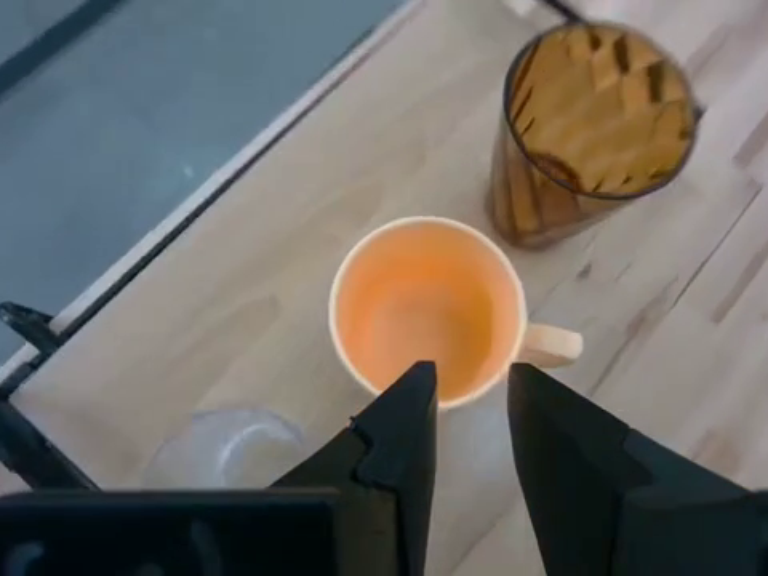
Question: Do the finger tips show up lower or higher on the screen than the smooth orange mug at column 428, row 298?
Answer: The finger tips are lower in the photo.

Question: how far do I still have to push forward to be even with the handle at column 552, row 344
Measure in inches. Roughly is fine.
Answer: Close to 5 in.

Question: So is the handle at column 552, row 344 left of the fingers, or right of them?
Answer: right

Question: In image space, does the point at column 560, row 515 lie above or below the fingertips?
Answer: The point at column 560, row 515 appears below the fingertips in the image.

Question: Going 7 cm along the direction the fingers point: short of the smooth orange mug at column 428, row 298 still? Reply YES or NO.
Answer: YES

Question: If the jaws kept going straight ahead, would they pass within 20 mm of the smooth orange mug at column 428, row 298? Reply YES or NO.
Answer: NO

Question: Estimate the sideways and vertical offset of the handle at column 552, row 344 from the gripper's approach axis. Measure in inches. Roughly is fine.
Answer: Shift 2 in to the right and 2 in down.

